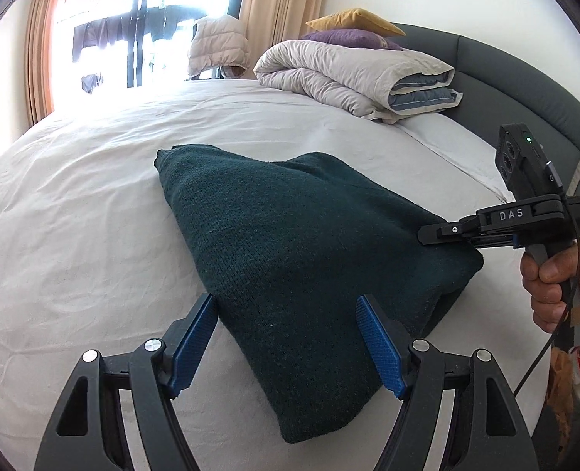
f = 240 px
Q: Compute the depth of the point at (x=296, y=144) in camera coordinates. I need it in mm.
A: Around 422 mm.
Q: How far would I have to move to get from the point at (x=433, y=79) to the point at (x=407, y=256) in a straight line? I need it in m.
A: Around 1.221 m.
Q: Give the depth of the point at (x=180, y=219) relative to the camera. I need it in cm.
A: Around 17.6 cm.
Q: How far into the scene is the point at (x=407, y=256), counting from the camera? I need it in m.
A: Around 0.186 m.
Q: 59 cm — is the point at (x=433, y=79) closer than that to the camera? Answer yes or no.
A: No.
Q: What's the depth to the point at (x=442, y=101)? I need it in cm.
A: Around 89.1 cm.
